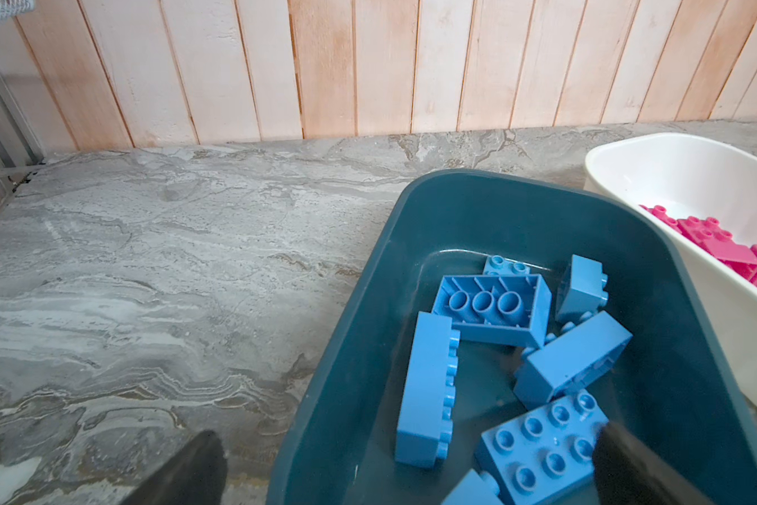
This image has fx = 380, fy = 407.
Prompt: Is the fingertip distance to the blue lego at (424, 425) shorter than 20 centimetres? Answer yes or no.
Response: Yes.

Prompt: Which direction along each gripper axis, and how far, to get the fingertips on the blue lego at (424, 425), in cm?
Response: Shift 0.9 centimetres right, 6.0 centimetres down and 5.3 centimetres forward.

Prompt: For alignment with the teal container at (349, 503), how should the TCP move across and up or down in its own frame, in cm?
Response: It's 2.4 centimetres left and 8.9 centimetres down.

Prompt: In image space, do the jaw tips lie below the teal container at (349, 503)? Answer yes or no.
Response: No.

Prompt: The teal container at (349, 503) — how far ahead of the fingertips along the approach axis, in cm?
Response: Something like 3.9 centimetres.

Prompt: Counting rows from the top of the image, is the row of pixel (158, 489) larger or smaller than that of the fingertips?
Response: The row number is larger for pixel (158, 489).

